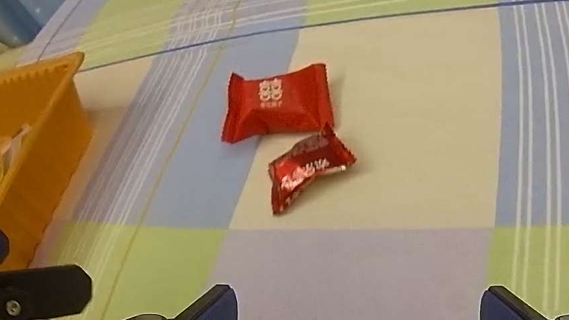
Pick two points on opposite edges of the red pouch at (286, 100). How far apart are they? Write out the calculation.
True span ≈ 6.4 cm
Opposite edges: (227, 109), (329, 94)
Span in the image = √((329 - 227)² + (109 - 94)²) = 103 px
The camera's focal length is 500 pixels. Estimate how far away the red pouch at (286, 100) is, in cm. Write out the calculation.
Depth = focal length × true span / span in the image = 500 × 6.4 / 103 = 31.1 cm
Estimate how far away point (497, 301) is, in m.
0.124
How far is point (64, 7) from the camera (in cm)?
58.5
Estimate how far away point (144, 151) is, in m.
0.343
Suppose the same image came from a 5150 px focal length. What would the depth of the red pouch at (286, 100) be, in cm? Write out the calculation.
Depth = focal length × true span / span in the image = 5150 × 6.4 / 103 = 320.0 cm
